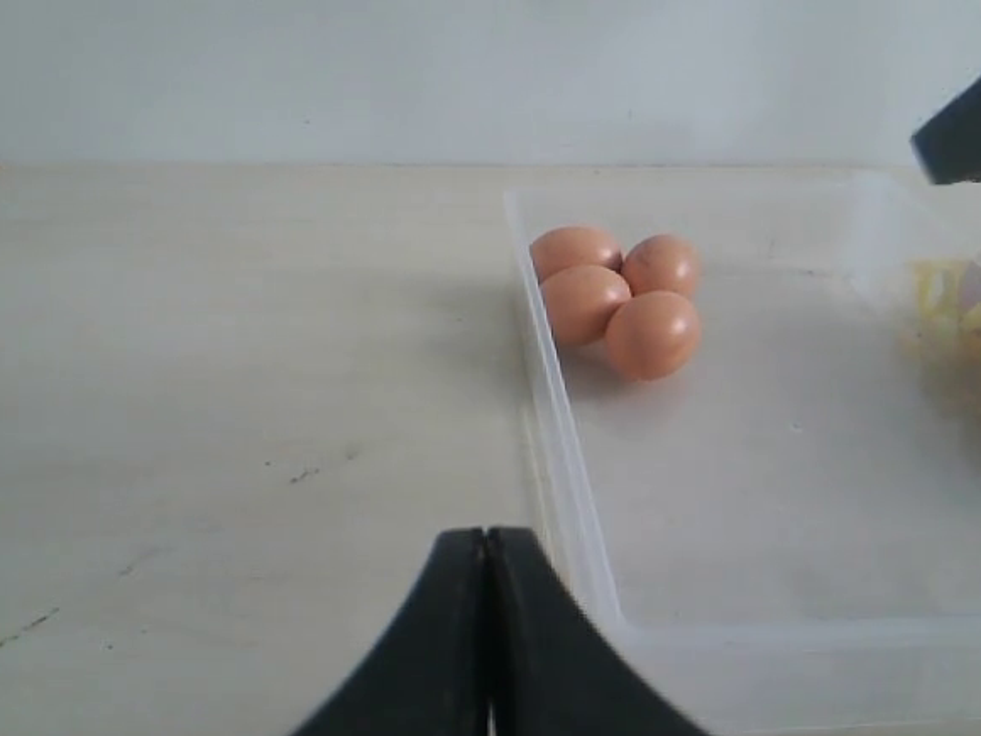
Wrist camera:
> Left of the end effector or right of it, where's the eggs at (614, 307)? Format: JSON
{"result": "right"}
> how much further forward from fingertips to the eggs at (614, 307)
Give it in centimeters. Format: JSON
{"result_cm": 29.4}
